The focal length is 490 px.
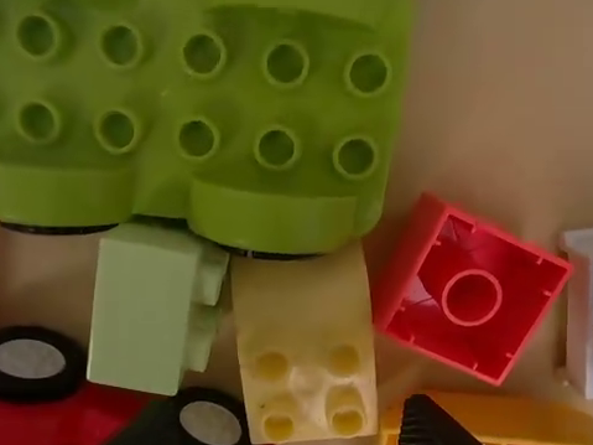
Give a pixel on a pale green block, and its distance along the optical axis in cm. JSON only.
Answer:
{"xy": [139, 308], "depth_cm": 10.5}

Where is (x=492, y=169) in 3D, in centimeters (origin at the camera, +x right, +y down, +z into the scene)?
(5.1, -1.4, 12.7)

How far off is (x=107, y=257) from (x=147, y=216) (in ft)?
0.052

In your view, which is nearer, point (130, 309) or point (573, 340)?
point (130, 309)

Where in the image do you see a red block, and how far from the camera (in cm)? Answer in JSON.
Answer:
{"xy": [474, 295], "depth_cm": 11.6}

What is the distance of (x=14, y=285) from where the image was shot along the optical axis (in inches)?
5.30

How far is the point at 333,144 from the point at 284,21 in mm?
26

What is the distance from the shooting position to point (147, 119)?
10.6cm

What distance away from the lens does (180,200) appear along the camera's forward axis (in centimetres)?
11.0

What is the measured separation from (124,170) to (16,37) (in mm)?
33

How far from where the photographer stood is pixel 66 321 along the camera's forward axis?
13.7 cm

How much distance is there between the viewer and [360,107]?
0.338 ft

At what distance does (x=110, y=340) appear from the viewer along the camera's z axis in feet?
0.345

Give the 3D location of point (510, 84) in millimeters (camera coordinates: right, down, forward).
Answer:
(53, -34, 123)

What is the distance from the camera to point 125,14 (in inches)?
4.00

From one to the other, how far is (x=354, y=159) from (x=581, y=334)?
0.077 m

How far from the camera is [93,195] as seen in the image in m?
0.103

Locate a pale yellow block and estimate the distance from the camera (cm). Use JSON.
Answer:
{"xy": [308, 350], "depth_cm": 11.7}
